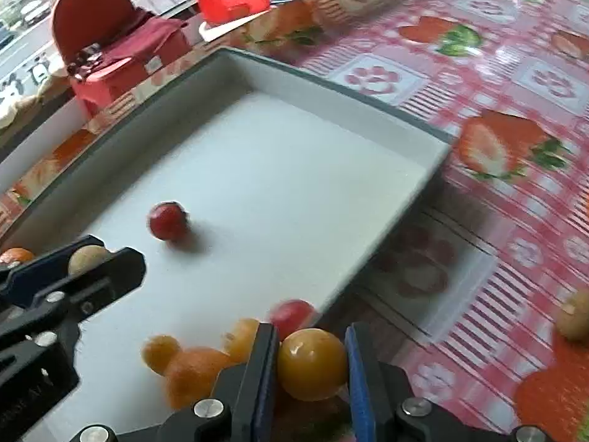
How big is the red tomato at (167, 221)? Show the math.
Real size ~ 2.2 cm
Edges: (167, 202), (167, 241)
Size in the image = 241 - 202 = 39 px
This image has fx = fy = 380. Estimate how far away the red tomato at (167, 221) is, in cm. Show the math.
Depth = focal length * real size / size in the image = 380 * 2.2 / 39 = 21.4 cm
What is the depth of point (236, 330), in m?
0.169
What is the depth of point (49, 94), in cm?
107.6
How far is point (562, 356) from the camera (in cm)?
16.0
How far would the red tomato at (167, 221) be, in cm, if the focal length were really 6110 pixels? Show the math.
Depth = focal length * real size / size in the image = 6110 * 2.2 / 39 = 344.7 cm
